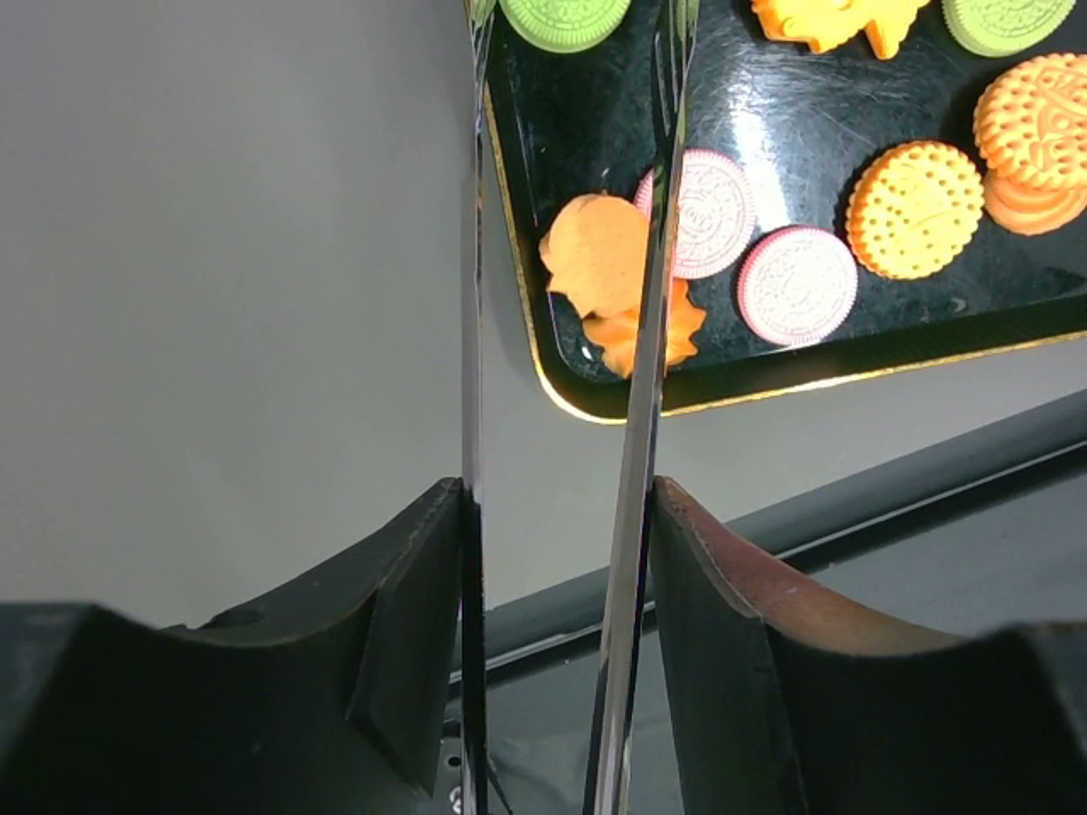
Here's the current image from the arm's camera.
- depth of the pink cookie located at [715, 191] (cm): 23
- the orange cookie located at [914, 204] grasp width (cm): 5
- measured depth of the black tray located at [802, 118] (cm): 23
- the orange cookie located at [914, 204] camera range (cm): 24
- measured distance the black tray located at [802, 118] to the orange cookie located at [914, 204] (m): 0.05
